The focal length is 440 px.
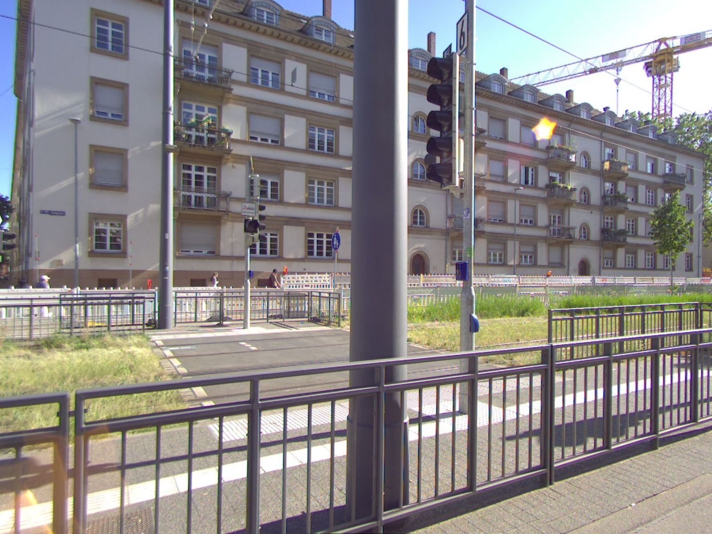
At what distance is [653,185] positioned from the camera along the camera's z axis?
151ft

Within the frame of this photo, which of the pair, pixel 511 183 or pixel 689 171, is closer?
pixel 511 183

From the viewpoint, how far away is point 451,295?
16931 mm

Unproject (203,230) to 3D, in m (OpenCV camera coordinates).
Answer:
(-8.29, -1.90, 23.94)

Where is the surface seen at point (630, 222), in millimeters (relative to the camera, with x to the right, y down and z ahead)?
(27882, -4336, 44341)

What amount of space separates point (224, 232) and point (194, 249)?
1.84 m

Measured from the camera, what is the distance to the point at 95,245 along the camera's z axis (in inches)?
1008

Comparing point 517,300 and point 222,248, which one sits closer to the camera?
point 517,300

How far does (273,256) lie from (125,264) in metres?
7.63

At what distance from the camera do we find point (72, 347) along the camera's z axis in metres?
8.26

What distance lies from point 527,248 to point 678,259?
24.8 m

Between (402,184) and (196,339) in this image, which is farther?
(196,339)

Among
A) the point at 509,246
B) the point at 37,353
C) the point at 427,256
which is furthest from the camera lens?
the point at 509,246

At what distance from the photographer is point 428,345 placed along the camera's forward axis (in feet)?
30.0

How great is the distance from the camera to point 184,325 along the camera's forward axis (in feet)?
39.1

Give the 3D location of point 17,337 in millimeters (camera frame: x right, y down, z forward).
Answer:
(-6854, 1364, 8904)

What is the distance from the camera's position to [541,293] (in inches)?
813

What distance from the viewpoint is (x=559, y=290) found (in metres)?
21.3

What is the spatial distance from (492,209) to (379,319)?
941 inches

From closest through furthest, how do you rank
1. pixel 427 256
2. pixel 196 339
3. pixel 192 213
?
1. pixel 196 339
2. pixel 192 213
3. pixel 427 256

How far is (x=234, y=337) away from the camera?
33.1 ft

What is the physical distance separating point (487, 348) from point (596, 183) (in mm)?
39234

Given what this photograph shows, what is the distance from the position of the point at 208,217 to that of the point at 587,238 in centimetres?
3370
